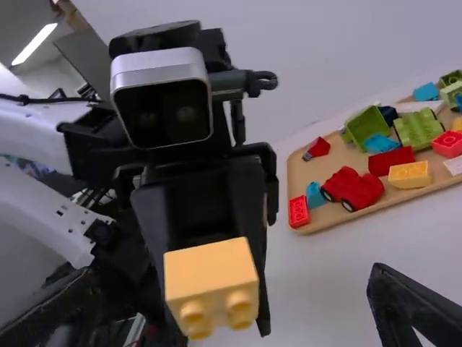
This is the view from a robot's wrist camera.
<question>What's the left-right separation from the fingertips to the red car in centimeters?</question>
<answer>Roughly 18.7 cm to the right.</answer>
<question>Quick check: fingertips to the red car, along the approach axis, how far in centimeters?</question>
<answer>The red car: 30.1 cm.</answer>
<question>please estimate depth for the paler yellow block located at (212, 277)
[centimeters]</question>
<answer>Looks like 9.8 cm.</answer>
